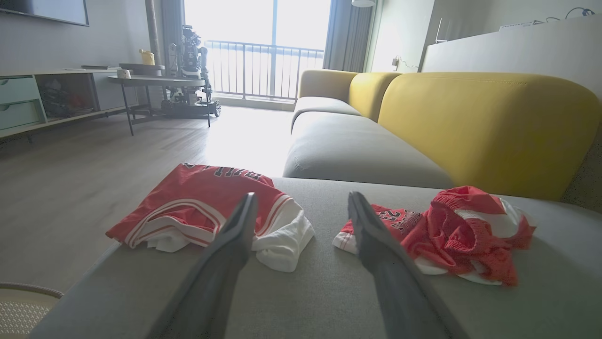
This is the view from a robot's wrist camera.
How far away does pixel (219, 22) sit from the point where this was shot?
about 3.61 meters
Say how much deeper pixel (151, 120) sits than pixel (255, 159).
about 0.74 meters
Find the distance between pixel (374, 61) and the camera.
about 2.98 meters
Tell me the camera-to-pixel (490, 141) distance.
about 0.68 meters
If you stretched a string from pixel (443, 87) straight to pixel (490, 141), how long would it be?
about 0.40 meters
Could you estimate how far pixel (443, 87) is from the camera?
about 0.96 meters
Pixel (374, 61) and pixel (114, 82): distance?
about 2.86 meters
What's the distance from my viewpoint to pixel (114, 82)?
about 1.88 meters
